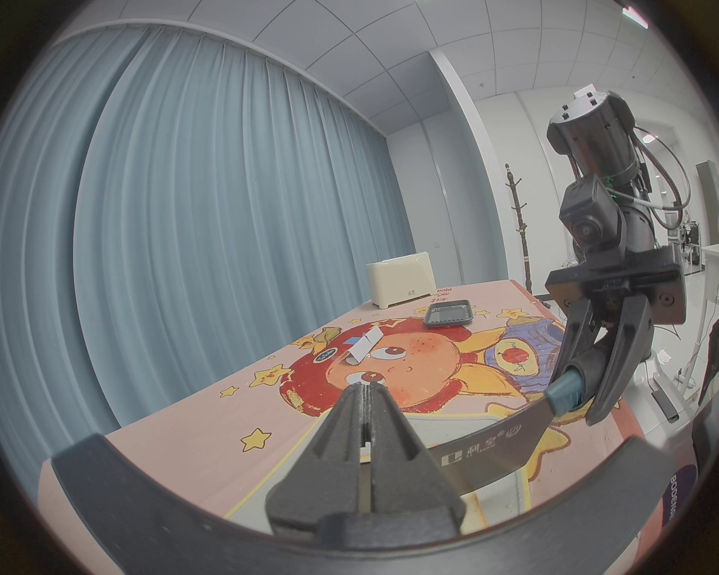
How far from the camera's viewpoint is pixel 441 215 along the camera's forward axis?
2.54 meters

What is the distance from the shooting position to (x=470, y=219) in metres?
2.32

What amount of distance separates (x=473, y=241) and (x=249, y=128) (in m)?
2.69

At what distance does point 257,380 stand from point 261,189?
102.6 cm

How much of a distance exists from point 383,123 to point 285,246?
2577mm

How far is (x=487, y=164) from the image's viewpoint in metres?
1.35

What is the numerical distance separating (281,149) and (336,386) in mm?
1406

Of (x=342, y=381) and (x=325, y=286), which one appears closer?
(x=342, y=381)

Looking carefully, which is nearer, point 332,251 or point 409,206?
point 332,251

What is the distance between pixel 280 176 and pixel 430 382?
1.26m

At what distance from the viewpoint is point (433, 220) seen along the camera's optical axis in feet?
8.59

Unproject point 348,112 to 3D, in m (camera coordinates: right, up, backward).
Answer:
(-0.128, 2.085, -1.852)

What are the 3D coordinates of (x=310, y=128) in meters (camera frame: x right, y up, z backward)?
(-0.403, 1.301, -1.310)

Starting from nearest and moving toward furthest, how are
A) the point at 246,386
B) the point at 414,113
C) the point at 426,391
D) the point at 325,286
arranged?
the point at 426,391 < the point at 246,386 < the point at 325,286 < the point at 414,113

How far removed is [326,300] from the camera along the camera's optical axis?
4.197 ft

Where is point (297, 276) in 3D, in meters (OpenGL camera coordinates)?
(-0.347, 0.055, -1.073)

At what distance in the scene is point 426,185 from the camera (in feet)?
8.32

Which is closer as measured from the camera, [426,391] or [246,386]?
[426,391]

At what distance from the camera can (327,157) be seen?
4.801 ft

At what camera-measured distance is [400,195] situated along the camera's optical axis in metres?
2.71

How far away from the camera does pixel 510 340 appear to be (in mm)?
253

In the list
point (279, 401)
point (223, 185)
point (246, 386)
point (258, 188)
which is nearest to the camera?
point (279, 401)

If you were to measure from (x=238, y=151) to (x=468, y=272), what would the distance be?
110.74 inches
